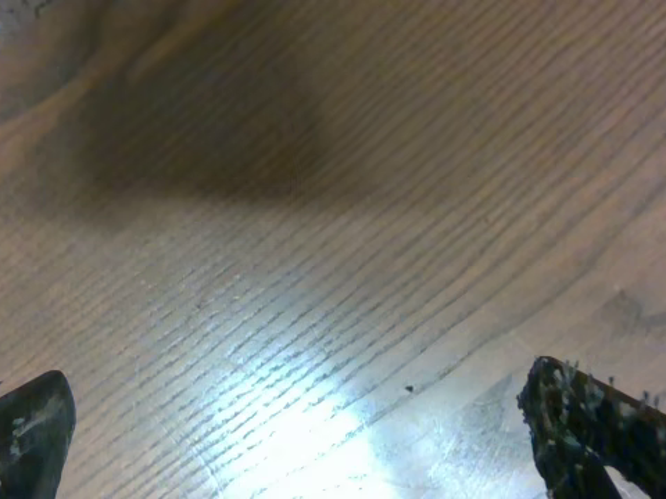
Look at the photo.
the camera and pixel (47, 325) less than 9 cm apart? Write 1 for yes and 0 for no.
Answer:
0
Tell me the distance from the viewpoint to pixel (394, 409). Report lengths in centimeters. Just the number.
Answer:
18.7
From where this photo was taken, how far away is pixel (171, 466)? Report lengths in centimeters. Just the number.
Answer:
17.5
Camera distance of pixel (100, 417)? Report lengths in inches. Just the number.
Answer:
6.6
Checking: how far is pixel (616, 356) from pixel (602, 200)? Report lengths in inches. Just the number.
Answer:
2.6
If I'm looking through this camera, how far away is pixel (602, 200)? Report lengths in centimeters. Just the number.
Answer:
19.0
